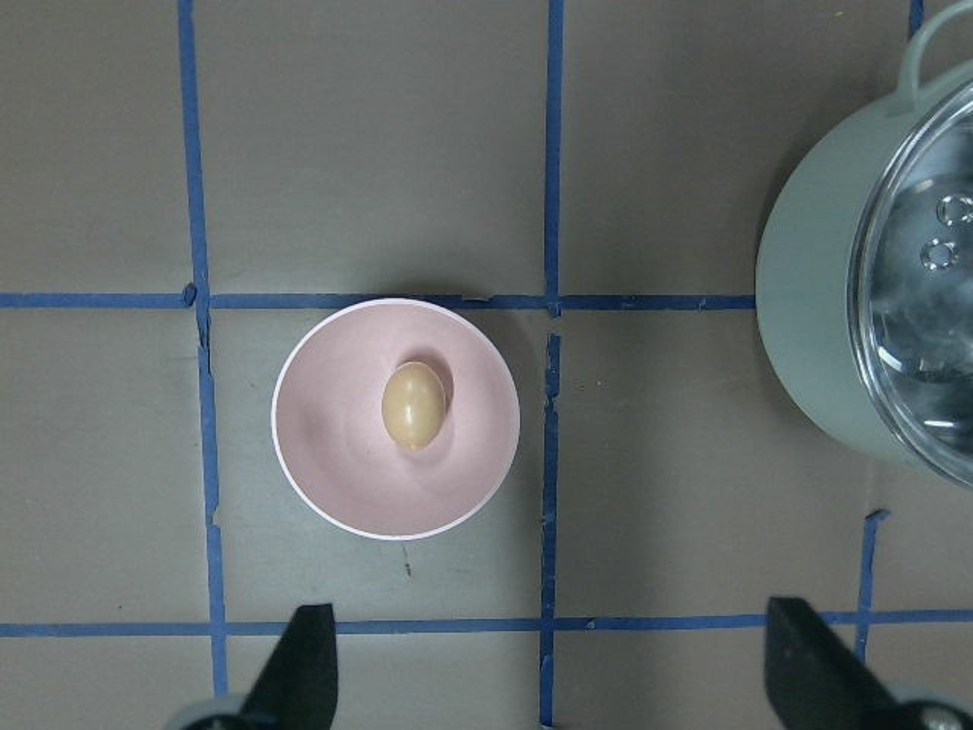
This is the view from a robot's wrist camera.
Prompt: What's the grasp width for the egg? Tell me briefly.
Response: roughly 0.042 meters

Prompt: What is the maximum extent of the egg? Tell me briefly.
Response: Probably 0.059 meters.

